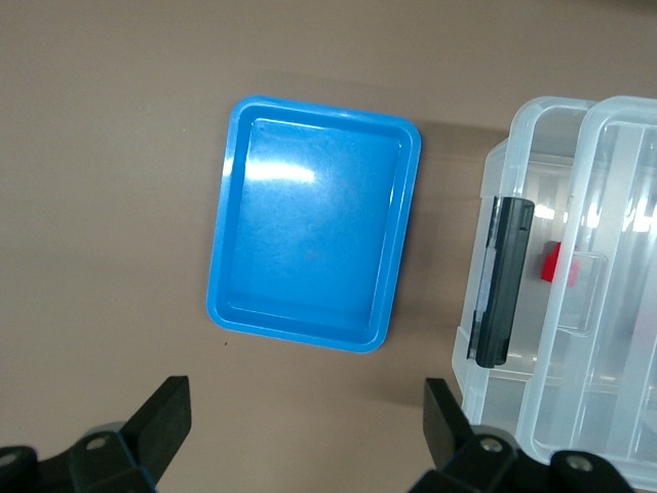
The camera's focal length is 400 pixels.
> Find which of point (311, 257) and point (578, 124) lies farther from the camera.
point (311, 257)
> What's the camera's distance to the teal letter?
teal letter not found
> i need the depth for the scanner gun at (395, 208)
not in view
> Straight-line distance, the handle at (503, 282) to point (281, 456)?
approximately 17.6 inches
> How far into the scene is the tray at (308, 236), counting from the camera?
approximately 23.0 inches
